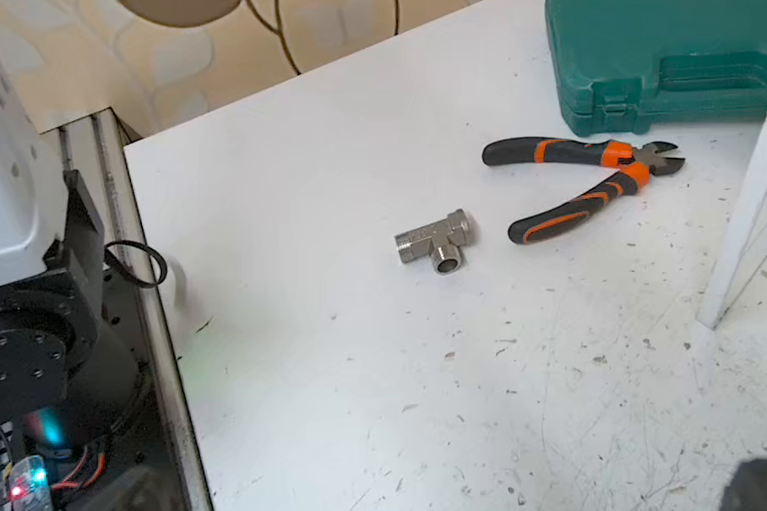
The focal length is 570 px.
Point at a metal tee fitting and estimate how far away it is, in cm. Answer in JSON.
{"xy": [439, 238], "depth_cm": 40.2}
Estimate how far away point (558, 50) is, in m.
0.495
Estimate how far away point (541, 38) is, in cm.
59.7
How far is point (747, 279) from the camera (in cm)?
37.9
